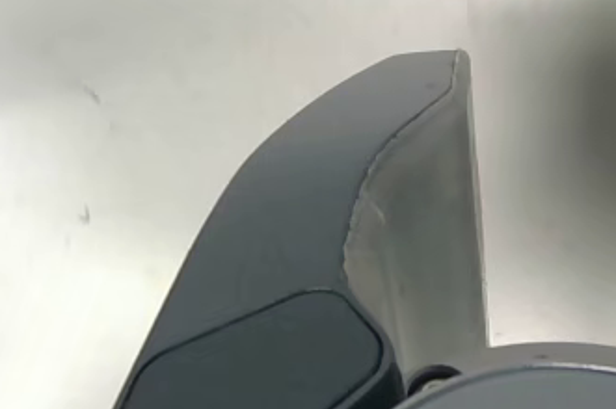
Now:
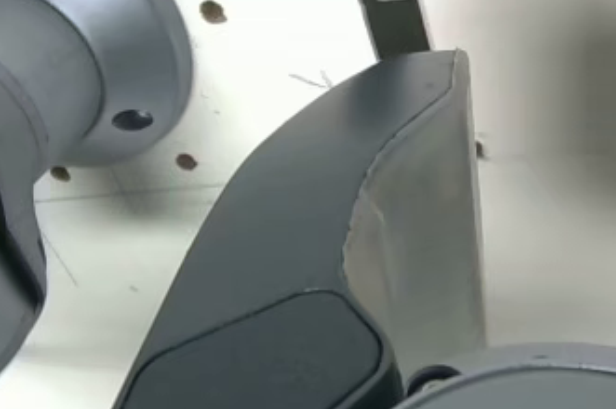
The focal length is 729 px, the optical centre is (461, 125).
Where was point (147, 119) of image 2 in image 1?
out of view
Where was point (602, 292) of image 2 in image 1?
out of view
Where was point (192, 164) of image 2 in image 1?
out of view
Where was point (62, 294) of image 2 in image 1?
out of view
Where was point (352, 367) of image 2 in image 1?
on the gripper
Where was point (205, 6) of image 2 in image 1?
out of view
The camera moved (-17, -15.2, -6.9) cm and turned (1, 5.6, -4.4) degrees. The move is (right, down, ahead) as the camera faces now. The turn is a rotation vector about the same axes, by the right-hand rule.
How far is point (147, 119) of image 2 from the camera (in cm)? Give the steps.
Match in image 1: out of view, so can't triangulate
Depth by eye ≈ 26.0 cm
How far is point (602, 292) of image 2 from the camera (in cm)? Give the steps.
Match in image 1: out of view, so can't triangulate
Depth by eye ≈ 30.1 cm
